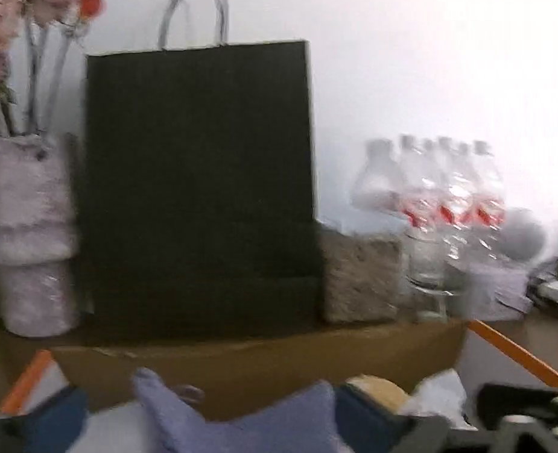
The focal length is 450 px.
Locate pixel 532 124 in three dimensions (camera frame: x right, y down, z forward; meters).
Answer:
(0.427, -0.178, 0.655)

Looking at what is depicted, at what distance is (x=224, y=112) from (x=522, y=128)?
49.3cm

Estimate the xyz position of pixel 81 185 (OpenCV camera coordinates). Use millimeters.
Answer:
(-229, -52, 493)

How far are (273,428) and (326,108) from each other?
0.464 meters

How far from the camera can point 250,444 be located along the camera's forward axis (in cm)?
22.9

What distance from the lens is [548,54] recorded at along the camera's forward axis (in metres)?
0.642

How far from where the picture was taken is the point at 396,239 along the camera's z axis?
0.526 m

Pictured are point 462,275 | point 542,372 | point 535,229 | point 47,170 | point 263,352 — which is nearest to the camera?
point 542,372

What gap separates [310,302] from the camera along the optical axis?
50.9cm

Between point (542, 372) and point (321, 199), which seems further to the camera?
point (321, 199)

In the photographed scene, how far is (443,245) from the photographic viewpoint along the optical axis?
0.581 metres

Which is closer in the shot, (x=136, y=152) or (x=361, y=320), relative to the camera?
(x=136, y=152)

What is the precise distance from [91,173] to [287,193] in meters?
0.215

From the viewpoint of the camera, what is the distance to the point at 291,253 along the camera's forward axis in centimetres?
49.8

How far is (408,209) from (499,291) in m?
0.160

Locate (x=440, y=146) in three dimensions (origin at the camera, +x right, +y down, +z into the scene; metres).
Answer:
(0.232, -0.118, 0.612)

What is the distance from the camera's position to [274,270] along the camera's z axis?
49.9cm

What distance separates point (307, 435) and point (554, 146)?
695mm

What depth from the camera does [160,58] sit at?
466mm

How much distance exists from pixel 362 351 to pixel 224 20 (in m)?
0.458

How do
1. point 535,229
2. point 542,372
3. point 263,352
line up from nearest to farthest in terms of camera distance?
point 542,372, point 263,352, point 535,229

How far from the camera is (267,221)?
491 mm

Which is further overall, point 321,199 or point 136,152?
point 321,199
